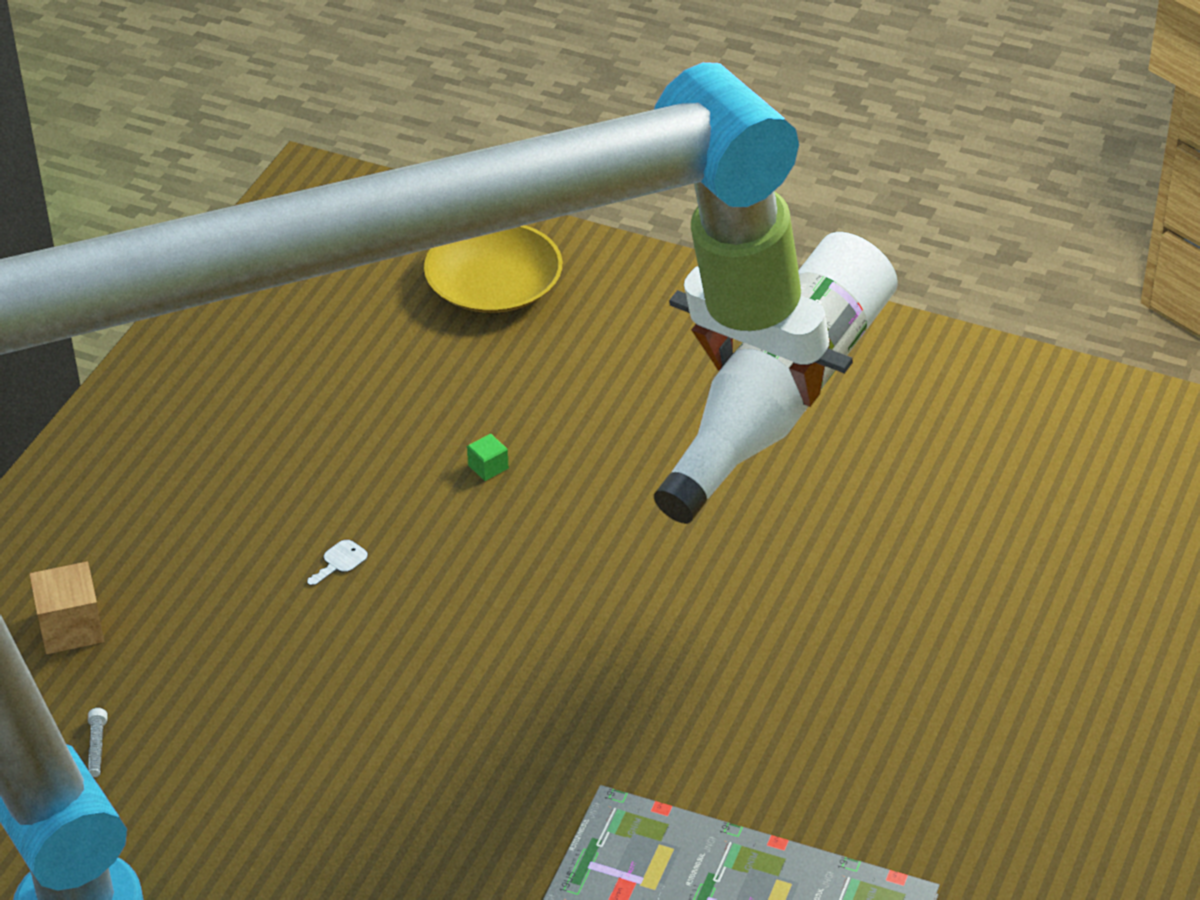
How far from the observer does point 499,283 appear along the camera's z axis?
2.192 m

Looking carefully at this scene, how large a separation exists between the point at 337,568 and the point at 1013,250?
176.3 cm

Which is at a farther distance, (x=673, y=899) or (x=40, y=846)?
(x=673, y=899)

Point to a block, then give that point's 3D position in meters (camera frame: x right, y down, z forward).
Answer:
(67, 607), at (-0.365, 0.108, 1.890)

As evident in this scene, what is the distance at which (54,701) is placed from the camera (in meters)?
1.882

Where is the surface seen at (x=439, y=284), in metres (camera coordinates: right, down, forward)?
(-0.127, -0.131, 2.179)

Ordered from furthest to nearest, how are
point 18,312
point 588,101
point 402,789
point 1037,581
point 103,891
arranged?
point 588,101
point 1037,581
point 402,789
point 103,891
point 18,312

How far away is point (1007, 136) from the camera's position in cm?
371.5

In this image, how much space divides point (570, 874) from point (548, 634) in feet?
0.717

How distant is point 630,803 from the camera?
1.797 meters

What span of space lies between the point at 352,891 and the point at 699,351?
569 mm

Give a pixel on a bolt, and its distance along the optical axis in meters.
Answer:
[96,739], 1.844 meters

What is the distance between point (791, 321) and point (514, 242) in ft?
1.750

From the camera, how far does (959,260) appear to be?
3.527m

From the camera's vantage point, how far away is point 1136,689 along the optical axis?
187.8 centimetres

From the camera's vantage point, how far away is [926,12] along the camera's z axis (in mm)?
3929

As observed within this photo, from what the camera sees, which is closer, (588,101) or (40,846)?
(40,846)

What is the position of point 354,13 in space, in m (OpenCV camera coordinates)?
(-0.351, -0.624, 3.944)

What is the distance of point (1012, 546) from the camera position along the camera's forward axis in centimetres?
197.8
